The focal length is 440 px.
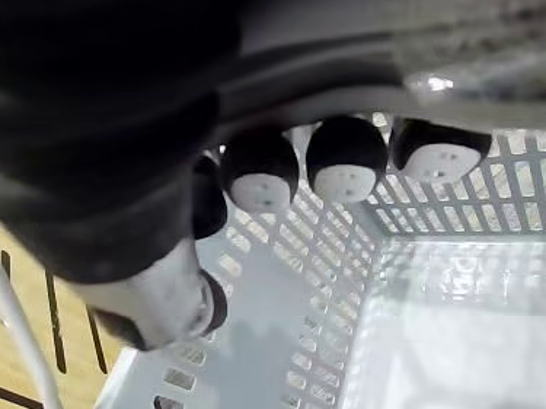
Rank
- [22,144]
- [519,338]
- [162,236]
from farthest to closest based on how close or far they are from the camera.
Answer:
1. [519,338]
2. [162,236]
3. [22,144]

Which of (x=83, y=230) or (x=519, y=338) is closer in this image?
(x=83, y=230)

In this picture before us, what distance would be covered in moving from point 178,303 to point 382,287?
28.2 cm

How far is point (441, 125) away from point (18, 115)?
80 millimetres

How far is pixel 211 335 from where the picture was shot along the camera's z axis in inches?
8.25

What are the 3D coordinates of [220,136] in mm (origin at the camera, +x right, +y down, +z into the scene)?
(-12, -15, 96)

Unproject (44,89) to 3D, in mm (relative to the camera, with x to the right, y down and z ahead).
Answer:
(-26, -13, 49)

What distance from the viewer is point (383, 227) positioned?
36.4cm

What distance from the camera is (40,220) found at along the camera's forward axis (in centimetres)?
6.4

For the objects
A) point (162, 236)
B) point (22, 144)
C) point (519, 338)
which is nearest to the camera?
point (22, 144)

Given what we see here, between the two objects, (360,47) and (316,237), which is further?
(316,237)

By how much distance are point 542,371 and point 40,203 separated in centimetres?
31.7

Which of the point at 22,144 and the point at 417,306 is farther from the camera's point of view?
the point at 417,306

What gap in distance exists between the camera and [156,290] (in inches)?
3.37

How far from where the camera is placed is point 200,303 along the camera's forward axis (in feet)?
0.357

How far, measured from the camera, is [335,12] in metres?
0.069

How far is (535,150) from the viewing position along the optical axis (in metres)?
0.256

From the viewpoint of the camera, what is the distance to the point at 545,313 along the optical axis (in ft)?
0.977

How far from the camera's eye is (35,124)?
0.052 metres

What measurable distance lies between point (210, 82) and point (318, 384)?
27.3 centimetres

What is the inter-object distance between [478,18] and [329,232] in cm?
26.1

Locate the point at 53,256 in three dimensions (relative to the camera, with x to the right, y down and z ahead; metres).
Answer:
(-0.038, 0.009, 0.073)

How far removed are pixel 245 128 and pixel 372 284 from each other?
0.284 m
